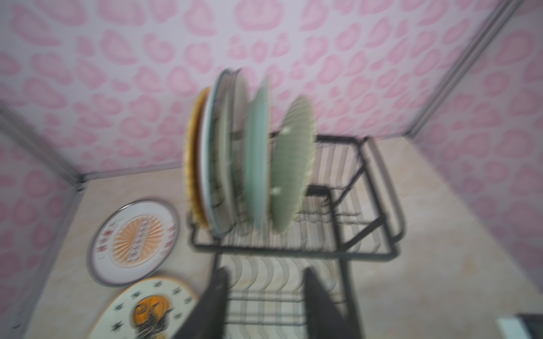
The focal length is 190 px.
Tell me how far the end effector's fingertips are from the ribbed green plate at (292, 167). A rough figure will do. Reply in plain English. The ribbed green plate at (292, 167) sits 130 mm from the gripper's fingertips.
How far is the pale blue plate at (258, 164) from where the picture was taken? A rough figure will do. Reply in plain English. Seen from the camera, the pale blue plate at (258, 164) lies at a depth of 171 mm.
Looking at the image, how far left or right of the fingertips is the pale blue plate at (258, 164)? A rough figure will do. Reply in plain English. The arm's lateral step to align the jaws with the pale blue plate at (258, 164) is 3 mm to the left.
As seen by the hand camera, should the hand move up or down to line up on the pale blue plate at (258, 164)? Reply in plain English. In the wrist camera frame, the gripper points at the pale blue plate at (258, 164) by going up.
